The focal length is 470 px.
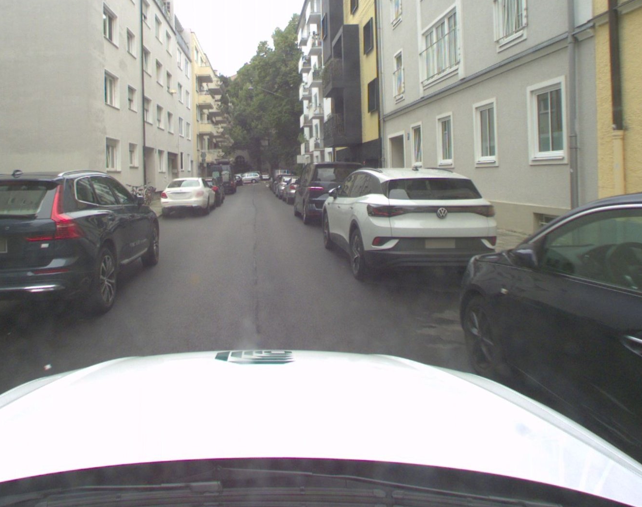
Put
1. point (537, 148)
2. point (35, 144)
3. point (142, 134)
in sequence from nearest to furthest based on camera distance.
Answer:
point (537, 148) → point (35, 144) → point (142, 134)

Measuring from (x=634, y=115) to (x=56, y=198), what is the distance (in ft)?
26.9

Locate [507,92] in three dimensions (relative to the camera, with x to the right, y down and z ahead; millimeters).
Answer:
(4074, -3556, 10812)

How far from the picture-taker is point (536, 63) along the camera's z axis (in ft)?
31.8

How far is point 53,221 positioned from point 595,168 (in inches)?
332

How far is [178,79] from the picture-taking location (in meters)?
33.6

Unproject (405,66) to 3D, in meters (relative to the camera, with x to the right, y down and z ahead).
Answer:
(3.03, -6.80, 17.14)

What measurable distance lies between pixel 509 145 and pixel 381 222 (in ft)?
20.0

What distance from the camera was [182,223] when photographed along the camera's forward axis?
14.9m

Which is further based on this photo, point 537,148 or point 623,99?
point 537,148

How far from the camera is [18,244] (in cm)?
429

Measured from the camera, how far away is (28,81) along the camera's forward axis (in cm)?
1545

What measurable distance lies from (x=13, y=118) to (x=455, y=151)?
50.8 feet

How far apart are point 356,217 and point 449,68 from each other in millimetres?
8749

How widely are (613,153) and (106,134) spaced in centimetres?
1707

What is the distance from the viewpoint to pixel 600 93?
824cm

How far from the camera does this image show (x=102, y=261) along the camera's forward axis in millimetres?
5038

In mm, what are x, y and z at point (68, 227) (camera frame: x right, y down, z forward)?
(-2510, -225, 4363)

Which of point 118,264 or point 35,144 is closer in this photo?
point 118,264

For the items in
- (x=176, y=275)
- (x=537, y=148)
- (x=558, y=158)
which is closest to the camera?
(x=176, y=275)

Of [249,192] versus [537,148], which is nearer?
[537,148]

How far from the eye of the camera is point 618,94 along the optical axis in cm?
779

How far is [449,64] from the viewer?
1351 cm
